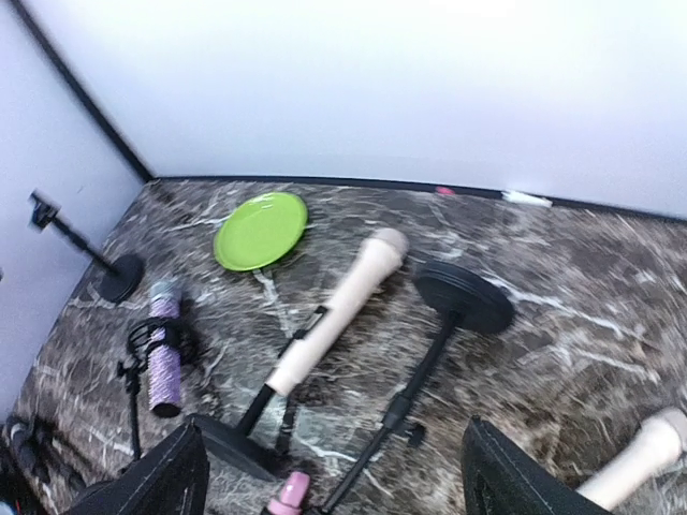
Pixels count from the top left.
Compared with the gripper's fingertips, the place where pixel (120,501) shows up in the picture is lower.
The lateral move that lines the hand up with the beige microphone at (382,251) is 5 cm to the right.
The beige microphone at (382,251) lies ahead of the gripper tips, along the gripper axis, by 32 cm.
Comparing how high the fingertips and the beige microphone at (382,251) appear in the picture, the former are lower.
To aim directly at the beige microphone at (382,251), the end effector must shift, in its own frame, down.
